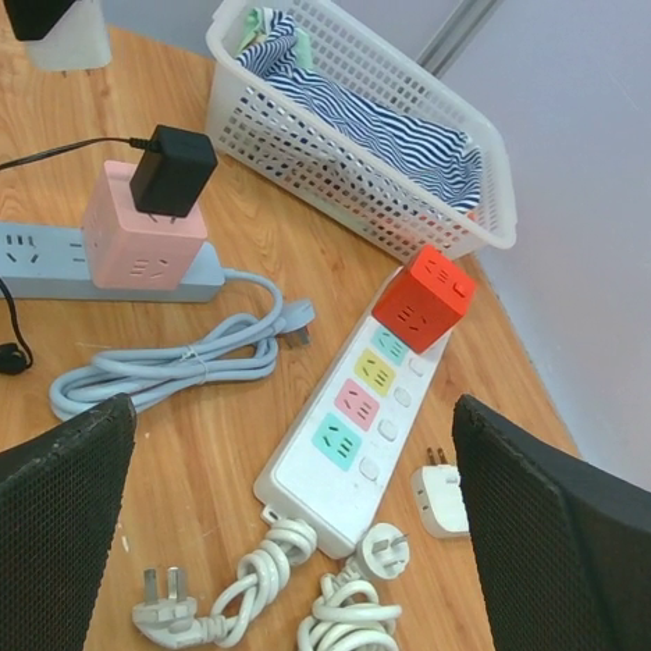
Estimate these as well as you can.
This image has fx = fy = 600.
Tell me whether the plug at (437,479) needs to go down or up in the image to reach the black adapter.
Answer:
up
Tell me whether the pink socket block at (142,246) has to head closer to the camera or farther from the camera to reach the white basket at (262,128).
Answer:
farther
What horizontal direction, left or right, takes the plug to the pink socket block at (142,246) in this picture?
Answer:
left
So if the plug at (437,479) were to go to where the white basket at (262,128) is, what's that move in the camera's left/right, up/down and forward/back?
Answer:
left by 14.6 cm, up by 30.2 cm and forward by 5.9 cm
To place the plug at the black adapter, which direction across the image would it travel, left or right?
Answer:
left
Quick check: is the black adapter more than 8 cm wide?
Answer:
no
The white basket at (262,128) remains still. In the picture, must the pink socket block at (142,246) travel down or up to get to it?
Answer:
up
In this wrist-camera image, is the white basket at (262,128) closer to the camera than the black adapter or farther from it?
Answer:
farther
